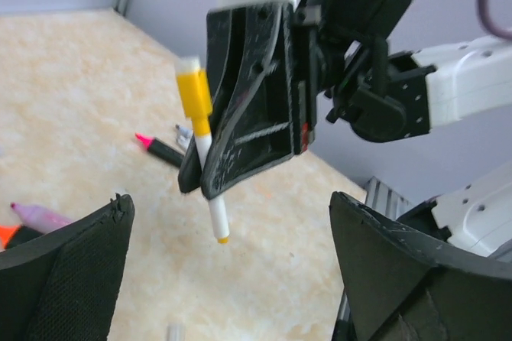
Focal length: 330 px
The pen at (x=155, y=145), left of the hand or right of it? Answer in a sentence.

Relative to my fingers, the pen at (x=155, y=145) is on my left.

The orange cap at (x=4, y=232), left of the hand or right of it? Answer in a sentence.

Relative to my fingers, the orange cap at (x=4, y=232) is on my left.

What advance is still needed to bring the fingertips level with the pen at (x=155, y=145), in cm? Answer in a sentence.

The remaining forward travel before the fingers are even with the pen at (x=155, y=145) is 23.6 centimeters.

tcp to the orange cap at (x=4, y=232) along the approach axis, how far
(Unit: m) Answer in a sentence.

Ignoring sideways offset, the orange cap at (x=4, y=232) is ahead of the fingertips along the tool axis by 0.061 meters.

